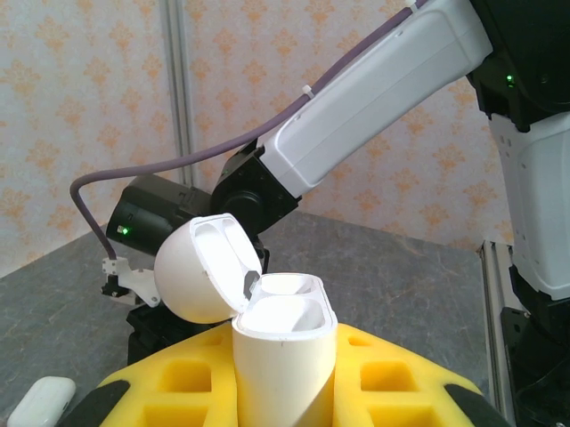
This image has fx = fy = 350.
(1) How far does pixel (167, 296) lie from the point of view of this shot?
Solution: About 66 mm from the camera.
(2) How much distance separates the camera from pixel (422, 294)?
Solution: Its depth is about 550 mm.
(3) Estimate the camera's range to pixel (479, 343).
Solution: Pixel (479, 343) sits about 464 mm away.
(4) How far does pixel (70, 298) lie from the point of view of this shot?
Solution: It's roughly 516 mm from the lens.
(5) quick q: pixel (179, 373) farther from cam than pixel (80, 268)?
Solution: no
(6) What's the as-the-crow-flies distance from pixel (70, 298) to pixel (167, 296)?
Solution: Around 547 mm.
(7) what depth is pixel (75, 157) at
Solution: The depth is 659 mm.
